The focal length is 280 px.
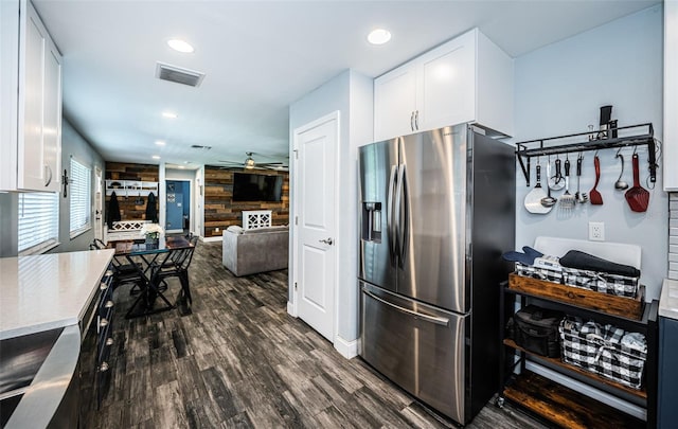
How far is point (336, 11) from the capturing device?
1.67 meters

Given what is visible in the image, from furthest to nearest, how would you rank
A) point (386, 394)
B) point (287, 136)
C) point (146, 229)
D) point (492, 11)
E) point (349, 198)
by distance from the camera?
point (287, 136) > point (146, 229) > point (349, 198) > point (386, 394) > point (492, 11)

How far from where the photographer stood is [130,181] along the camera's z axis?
26.8 ft

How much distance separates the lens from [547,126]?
202 cm

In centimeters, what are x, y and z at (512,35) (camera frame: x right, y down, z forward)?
(116, -120, 189)

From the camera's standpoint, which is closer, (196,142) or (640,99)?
(640,99)

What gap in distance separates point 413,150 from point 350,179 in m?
0.68

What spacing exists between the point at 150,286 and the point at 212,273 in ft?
5.29

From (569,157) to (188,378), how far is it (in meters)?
3.17

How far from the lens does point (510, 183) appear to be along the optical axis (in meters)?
2.07

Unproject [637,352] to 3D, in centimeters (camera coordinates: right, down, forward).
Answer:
(147, 68, 139)

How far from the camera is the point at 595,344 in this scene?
4.96 feet

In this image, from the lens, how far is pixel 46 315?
1.14 meters

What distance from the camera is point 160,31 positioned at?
6.22 ft

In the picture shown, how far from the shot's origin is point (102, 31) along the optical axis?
190cm

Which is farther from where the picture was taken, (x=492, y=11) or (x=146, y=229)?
(x=146, y=229)

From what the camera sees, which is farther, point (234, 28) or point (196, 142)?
point (196, 142)

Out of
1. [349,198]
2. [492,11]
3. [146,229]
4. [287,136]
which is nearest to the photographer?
[492,11]

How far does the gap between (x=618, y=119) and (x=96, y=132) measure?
6465 mm

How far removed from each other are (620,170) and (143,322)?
4.33 m

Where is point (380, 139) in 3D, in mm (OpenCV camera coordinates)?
(365, -657, 2459)

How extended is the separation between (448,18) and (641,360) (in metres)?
2.11

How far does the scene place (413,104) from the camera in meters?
2.18
